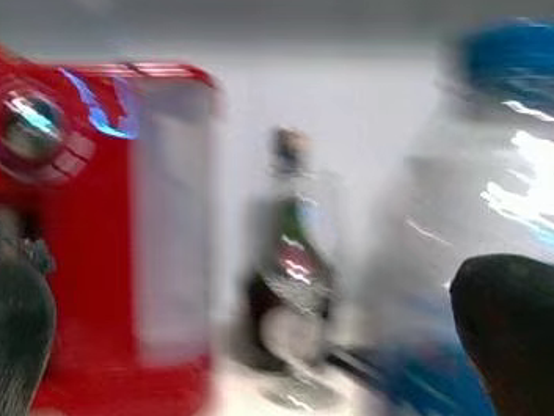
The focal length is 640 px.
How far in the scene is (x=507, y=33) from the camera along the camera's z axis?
0.17m

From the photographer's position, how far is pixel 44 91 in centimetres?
43.4

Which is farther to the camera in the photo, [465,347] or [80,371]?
[80,371]

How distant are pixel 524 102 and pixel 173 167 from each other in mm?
346

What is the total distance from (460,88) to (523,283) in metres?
0.09

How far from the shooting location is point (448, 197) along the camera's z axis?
0.16 metres

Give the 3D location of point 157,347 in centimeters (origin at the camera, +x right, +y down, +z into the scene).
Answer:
(-9.0, 10.5, 47.2)

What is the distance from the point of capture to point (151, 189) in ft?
1.54

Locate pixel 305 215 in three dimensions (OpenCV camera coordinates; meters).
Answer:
(0.026, 0.008, 0.624)

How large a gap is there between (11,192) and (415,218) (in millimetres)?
354

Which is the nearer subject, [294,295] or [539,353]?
[539,353]

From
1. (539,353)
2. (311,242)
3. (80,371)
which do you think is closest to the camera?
(539,353)

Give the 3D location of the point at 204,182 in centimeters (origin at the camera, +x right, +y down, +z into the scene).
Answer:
(-5.8, -2.0, 50.8)

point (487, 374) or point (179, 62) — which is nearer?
point (487, 374)

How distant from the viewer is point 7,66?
432mm

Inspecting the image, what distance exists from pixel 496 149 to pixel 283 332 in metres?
0.45

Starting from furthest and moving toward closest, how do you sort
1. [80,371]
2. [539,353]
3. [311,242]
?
[311,242]
[80,371]
[539,353]

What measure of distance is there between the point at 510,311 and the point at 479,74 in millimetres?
94

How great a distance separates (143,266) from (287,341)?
7.13 inches

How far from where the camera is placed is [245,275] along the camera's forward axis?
692 millimetres

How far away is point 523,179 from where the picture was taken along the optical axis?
0.518 ft

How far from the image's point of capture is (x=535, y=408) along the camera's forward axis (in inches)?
3.25

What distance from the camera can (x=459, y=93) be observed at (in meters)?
0.17
